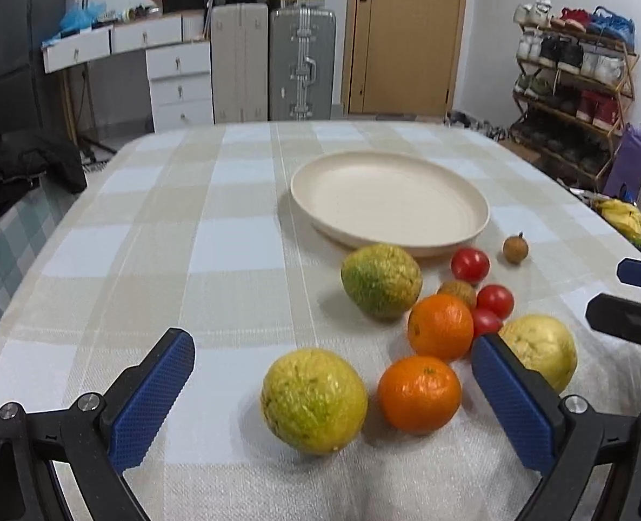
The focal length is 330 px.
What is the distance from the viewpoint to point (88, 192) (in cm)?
33.9

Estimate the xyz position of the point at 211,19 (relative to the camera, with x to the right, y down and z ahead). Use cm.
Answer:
(-55.5, -116.5, 125.0)

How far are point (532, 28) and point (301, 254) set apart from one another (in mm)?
1916

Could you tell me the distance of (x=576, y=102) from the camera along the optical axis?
42.71 inches

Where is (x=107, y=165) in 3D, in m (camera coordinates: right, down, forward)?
(-0.315, -0.133, 0.402)

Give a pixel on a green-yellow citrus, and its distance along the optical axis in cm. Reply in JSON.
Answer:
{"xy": [381, 280], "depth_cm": 19.2}

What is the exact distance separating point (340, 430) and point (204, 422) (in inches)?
3.08

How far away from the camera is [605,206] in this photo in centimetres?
65.5

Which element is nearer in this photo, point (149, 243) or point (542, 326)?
point (542, 326)

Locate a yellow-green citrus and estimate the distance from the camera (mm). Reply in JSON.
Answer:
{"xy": [314, 402], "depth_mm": 123}

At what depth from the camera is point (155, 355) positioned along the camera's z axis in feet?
0.292

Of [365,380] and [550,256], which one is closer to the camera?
[365,380]

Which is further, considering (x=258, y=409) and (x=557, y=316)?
(x=557, y=316)

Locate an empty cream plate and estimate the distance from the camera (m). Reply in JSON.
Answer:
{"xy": [389, 205], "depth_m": 0.332}

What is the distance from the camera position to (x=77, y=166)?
68.9 cm

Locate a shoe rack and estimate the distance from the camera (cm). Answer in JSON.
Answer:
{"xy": [573, 75], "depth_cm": 101.2}

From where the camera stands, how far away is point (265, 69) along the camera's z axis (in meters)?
1.488

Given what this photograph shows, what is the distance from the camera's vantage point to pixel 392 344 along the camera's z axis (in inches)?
7.92

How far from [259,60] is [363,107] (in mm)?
996

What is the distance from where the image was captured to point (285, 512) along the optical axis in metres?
0.120

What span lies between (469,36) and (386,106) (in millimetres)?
926
